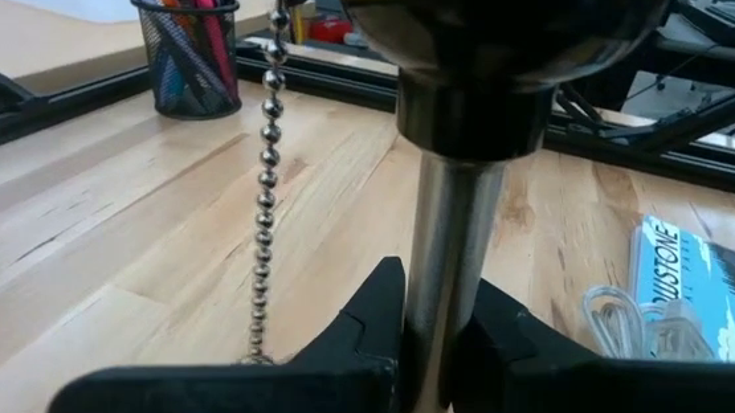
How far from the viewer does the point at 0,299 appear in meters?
0.220

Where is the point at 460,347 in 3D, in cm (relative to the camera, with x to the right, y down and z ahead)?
(1.6, 2.4, 7.4)

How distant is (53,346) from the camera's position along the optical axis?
0.203 meters

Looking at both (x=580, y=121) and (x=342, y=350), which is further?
(x=580, y=121)

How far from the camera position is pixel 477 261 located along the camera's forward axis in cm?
6.8

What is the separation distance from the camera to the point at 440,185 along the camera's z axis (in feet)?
0.206

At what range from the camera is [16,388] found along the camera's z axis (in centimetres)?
18.6

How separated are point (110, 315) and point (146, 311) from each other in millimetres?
17

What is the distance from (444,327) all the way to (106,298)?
0.716 ft

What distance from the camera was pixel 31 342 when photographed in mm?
204

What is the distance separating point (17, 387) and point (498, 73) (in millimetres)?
234

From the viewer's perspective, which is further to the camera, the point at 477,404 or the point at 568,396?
the point at 477,404

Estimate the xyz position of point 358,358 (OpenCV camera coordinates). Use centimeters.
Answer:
(-0.1, 2.1, 6.0)

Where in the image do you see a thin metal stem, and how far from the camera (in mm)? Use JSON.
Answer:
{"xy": [448, 272], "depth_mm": 67}

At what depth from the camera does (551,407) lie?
0.149ft

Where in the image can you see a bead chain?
(266,178)

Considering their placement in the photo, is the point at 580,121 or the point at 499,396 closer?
the point at 499,396

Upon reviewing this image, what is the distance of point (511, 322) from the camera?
0.071m
